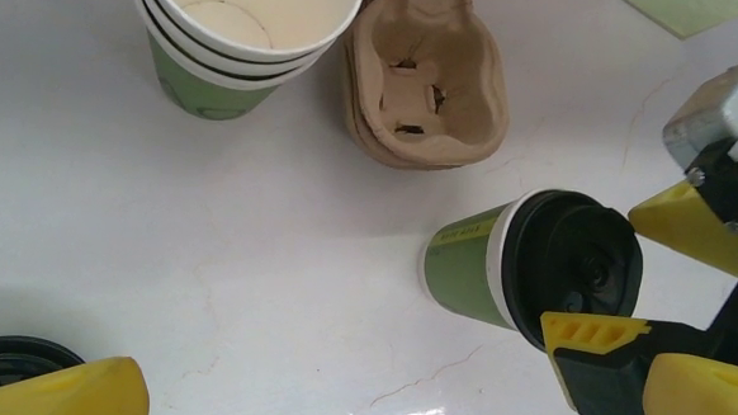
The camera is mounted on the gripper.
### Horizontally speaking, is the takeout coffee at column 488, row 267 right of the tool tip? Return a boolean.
True

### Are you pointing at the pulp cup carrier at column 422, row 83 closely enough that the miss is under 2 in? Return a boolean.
True

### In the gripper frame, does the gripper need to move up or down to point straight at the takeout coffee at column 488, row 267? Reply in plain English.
To aim directly at the takeout coffee at column 488, row 267, the end effector must shift, in its own frame, down.

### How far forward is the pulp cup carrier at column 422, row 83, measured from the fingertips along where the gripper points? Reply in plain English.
The pulp cup carrier at column 422, row 83 lies ahead of the gripper tips, along the gripper axis, by 28.2 cm.

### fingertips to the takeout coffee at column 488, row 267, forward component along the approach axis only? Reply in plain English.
The gripper's remaining advance to be level with the takeout coffee at column 488, row 267 is 15.4 cm.

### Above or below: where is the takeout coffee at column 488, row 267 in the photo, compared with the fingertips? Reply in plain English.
The takeout coffee at column 488, row 267 appears above the fingertips in the photo.

